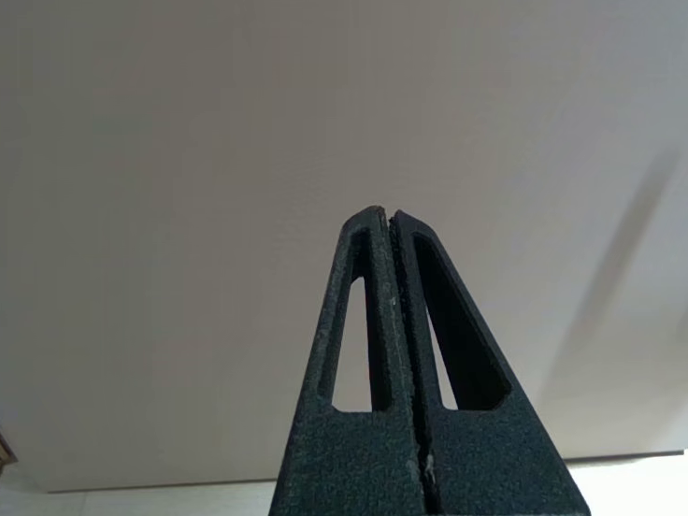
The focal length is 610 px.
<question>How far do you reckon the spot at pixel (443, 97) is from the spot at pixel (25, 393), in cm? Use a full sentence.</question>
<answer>The segment joining the spot at pixel (443, 97) and the spot at pixel (25, 393) has a length of 57.4 centimetres.</answer>
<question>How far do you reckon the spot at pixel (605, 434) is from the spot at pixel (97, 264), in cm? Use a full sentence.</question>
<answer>The segment joining the spot at pixel (605, 434) and the spot at pixel (97, 264) has a length of 70.3 centimetres.</answer>
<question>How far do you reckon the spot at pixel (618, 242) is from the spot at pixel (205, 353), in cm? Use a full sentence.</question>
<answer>The segment joining the spot at pixel (618, 242) and the spot at pixel (205, 353) has a length of 45.2 centimetres.</answer>
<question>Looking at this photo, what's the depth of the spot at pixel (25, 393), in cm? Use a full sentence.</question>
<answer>Measured from the camera, the spot at pixel (25, 393) is 69.9 centimetres away.</answer>
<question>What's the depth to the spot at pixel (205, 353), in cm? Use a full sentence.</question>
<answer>From the look of it, the spot at pixel (205, 353) is 67.5 centimetres from the camera.</answer>
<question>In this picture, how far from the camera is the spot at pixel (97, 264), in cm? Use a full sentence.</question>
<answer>Relative to the camera, the spot at pixel (97, 264) sits at a depth of 57.8 centimetres.</answer>
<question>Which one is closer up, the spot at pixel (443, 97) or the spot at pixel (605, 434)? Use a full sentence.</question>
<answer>In the depth comparison of the spot at pixel (443, 97) and the spot at pixel (605, 434), the closer one is the spot at pixel (443, 97).</answer>
